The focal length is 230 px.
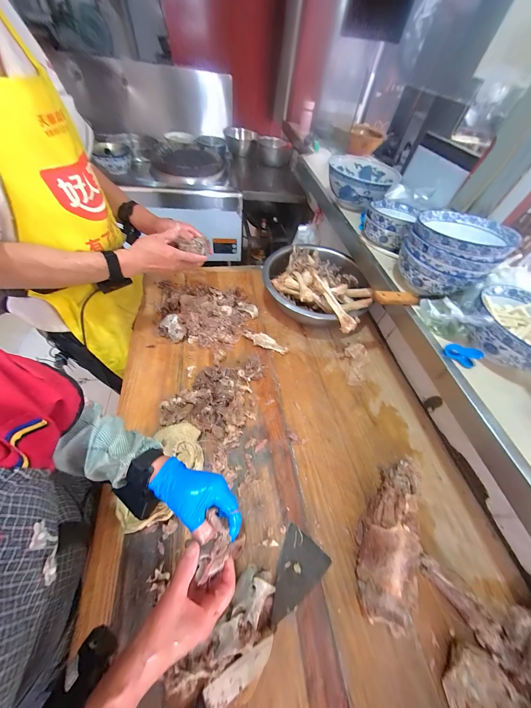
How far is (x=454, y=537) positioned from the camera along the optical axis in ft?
1.507

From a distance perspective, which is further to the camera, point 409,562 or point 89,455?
point 409,562

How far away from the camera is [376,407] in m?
0.610

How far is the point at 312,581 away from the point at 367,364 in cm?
50.9

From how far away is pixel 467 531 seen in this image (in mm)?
473

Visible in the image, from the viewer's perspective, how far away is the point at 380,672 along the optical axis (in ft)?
1.166

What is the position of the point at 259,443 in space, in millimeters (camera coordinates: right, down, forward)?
(-13, 207, 529)

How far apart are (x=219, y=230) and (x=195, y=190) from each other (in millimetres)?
217

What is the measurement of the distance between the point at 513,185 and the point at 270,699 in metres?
1.019

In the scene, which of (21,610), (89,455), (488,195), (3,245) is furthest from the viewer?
(488,195)

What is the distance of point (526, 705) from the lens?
1.086ft

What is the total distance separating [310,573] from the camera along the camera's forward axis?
41.2cm

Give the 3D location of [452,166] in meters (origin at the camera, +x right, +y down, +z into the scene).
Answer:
(0.485, -0.489, 0.594)

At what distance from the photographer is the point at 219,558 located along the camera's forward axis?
0.299 meters

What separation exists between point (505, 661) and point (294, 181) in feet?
5.996

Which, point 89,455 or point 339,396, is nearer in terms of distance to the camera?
point 89,455

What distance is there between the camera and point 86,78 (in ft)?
4.008

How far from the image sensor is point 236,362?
2.128 ft

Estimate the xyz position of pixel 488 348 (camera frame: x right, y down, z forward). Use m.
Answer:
(0.429, -0.010, 0.440)

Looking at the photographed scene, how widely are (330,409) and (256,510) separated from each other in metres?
0.286

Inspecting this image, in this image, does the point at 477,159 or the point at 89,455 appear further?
the point at 477,159

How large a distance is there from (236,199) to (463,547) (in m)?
1.485

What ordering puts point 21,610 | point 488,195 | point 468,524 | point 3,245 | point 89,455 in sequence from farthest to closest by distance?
point 488,195
point 468,524
point 3,245
point 89,455
point 21,610
